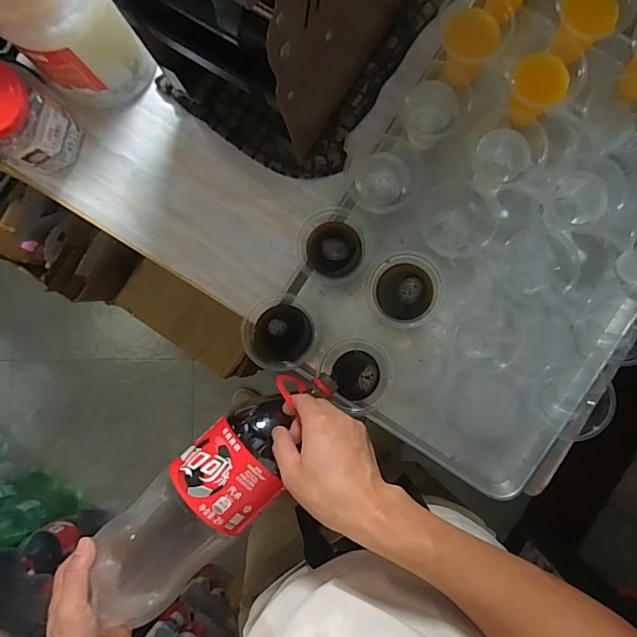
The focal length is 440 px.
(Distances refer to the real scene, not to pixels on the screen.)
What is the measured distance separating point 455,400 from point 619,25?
0.491 meters

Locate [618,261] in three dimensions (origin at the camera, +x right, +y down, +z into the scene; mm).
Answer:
(398, -74, 556)

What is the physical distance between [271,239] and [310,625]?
463 millimetres

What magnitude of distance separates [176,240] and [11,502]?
43.41 inches

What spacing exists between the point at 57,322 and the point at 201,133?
3.700 ft

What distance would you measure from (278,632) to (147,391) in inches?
49.00

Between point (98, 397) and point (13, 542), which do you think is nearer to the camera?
point (13, 542)

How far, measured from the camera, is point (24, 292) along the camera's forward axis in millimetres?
1537

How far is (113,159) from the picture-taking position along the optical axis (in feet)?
2.213

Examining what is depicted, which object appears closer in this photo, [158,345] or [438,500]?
[438,500]

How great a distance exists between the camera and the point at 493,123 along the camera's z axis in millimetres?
616

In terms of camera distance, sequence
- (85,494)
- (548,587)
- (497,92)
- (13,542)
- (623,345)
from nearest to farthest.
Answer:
1. (548,587)
2. (623,345)
3. (497,92)
4. (13,542)
5. (85,494)

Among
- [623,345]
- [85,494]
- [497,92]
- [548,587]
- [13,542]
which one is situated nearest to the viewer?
[548,587]

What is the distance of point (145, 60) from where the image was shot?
65.2 centimetres

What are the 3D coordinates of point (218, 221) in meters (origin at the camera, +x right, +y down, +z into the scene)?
(-0.136, -0.132, 0.641)

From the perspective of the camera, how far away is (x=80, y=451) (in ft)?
4.813

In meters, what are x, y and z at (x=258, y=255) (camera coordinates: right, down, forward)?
(-0.080, -0.084, 0.628)

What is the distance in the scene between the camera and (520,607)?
0.923 feet

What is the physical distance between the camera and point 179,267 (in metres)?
0.642

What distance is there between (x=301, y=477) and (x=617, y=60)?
0.673m

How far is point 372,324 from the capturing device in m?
0.597

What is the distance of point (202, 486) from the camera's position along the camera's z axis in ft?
1.395

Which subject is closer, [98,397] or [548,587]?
[548,587]
